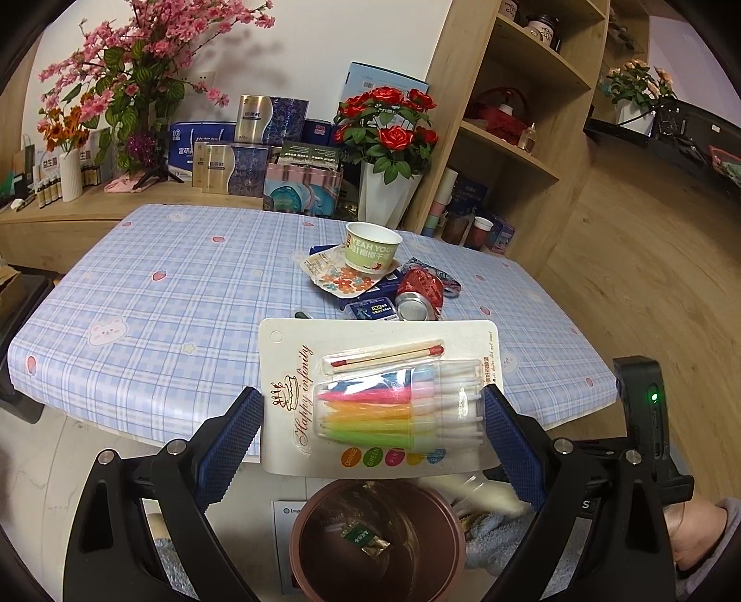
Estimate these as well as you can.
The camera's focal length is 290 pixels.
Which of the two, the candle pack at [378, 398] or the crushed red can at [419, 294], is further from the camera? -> The crushed red can.
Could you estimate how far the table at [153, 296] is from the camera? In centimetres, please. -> Maybe 33.9 centimetres.
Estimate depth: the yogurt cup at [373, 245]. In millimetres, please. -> Roughly 388 millimetres from the viewpoint.
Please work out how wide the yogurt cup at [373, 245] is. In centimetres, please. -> Roughly 7.5 centimetres.
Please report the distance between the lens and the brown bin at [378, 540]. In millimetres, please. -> Somewhere near 476 millimetres.
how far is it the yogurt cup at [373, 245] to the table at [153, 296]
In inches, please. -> Approximately 13.4 inches.
